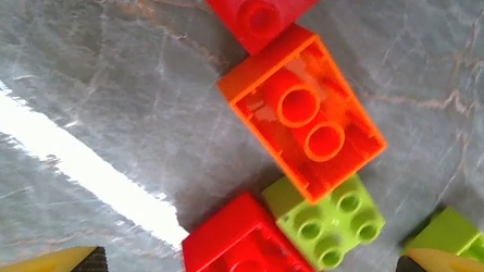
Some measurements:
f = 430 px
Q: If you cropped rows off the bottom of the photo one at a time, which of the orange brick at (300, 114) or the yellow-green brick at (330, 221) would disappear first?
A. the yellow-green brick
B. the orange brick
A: A. the yellow-green brick
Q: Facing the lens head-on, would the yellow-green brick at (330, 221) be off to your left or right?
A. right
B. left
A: B. left
